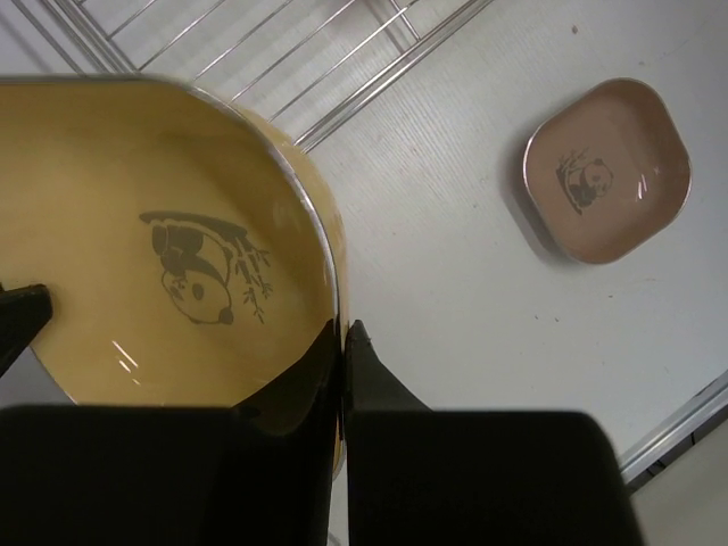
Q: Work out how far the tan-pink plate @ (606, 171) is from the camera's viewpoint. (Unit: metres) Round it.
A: roughly 0.42 m
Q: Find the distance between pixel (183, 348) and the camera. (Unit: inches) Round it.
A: roughly 8 in
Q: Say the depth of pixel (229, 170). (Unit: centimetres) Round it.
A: roughly 16 cm
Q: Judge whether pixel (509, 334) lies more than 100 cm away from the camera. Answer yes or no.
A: no
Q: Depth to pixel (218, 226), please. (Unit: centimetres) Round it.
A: roughly 17 cm
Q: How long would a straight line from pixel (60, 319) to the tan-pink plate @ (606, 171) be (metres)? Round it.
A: roughly 0.44 m
